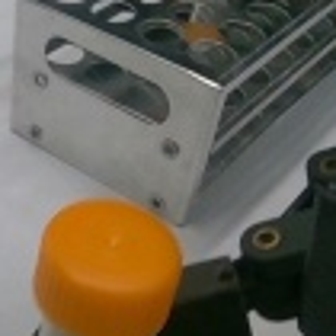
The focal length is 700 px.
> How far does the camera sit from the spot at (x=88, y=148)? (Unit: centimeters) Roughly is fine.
About 32 cm
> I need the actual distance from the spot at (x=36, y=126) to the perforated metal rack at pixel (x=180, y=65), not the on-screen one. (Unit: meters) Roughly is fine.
About 0.09 m
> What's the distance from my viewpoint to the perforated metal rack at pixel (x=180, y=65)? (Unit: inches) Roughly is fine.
About 11 in
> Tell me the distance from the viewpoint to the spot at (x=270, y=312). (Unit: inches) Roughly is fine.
About 6 in
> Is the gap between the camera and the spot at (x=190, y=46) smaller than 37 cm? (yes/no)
Yes
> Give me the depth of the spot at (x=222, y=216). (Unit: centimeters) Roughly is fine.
About 32 cm
